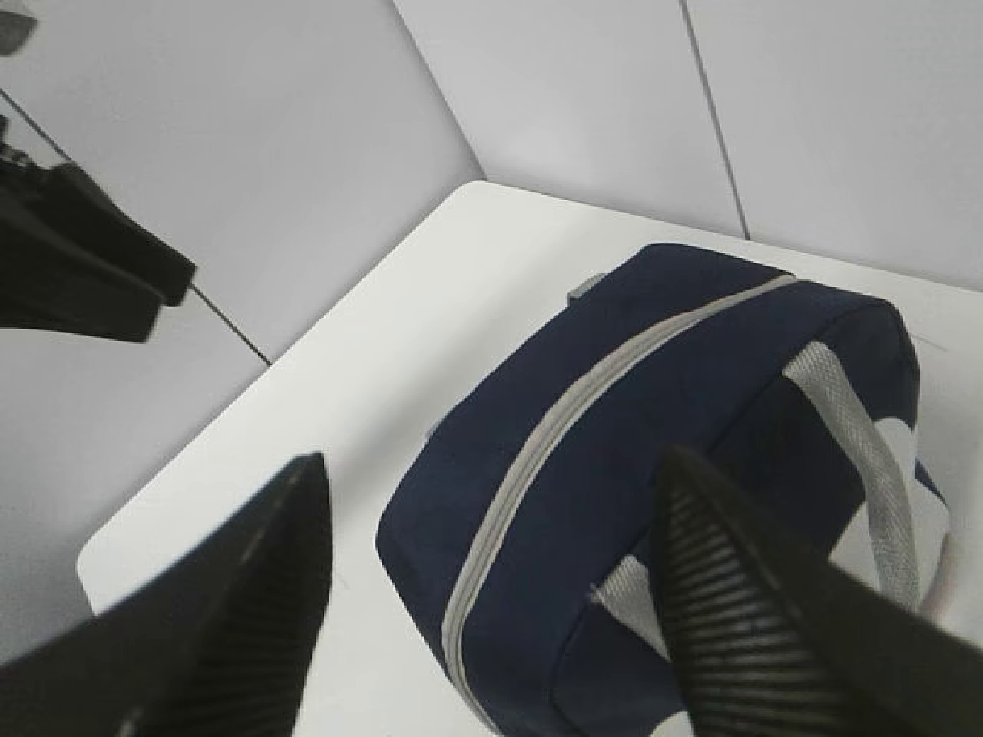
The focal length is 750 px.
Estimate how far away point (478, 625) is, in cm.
29.1
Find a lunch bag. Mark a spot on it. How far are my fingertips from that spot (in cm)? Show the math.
Where the fingertips would meet: pixel (487, 498), depth: about 12.1 cm
Lunch bag: pixel (675, 413), depth: about 28.9 cm
Ahead = object depth - fingertip depth = 28.9 - 12.1 = 16.8 cm
Right of the fingertips: about 7.0 cm
Down from the fingertips: about 0.3 cm
Total distance = sqrt(ahead^2 + right^2 + down^2) = sqrt(16.8^2 + 7.0^2 + 0.3^2) = 18.2 cm
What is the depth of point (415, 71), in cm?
89.6
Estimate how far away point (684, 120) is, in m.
0.61
